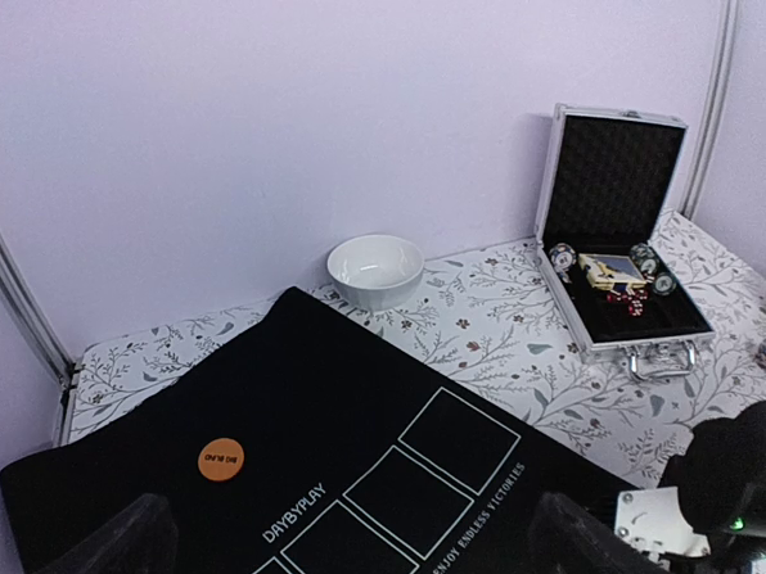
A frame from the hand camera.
Input: Estimate the left/right move needed to align the gripper with the orange round disc at x=221, y=456.
Output: 12.9 centimetres to the left.
Input: Please estimate how far the orange round disc at x=221, y=456 lies ahead of the gripper tips along its pointing axis.
Output: 23.7 centimetres.
